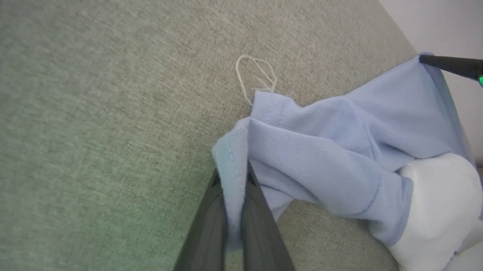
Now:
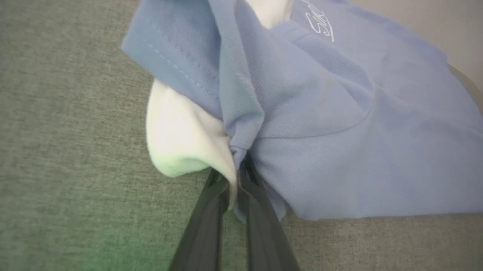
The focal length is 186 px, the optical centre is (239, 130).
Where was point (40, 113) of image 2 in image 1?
out of view
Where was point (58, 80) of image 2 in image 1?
out of view
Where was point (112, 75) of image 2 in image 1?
out of view
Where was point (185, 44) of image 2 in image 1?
out of view
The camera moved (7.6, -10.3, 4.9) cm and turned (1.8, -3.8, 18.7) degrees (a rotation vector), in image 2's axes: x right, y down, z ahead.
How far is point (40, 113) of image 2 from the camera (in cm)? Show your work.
In image 1: out of view, so can't triangulate
Depth by eye ≈ 8.4 cm
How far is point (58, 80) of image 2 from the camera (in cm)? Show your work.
In image 1: out of view, so can't triangulate
Depth by eye ≈ 9.2 cm
